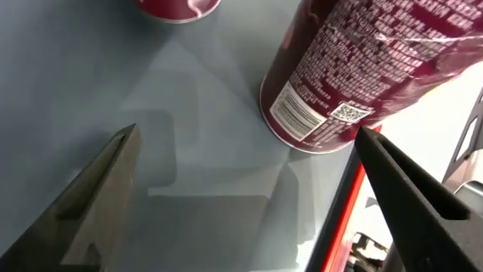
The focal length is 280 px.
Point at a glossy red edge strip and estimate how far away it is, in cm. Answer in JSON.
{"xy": [340, 249], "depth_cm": 15.6}
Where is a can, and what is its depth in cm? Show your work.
Position in the image: (175, 6)
Edge pixels: (139, 6), (215, 6)
Size in the image = 215 - 139 = 76 px
True size: about 4.9 cm
Depth = focal length * true size / size in the image = 280 * 4.9 / 76 = 18.1 cm
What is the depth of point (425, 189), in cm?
9.2
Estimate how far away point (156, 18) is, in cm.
18.5
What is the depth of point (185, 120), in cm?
16.8
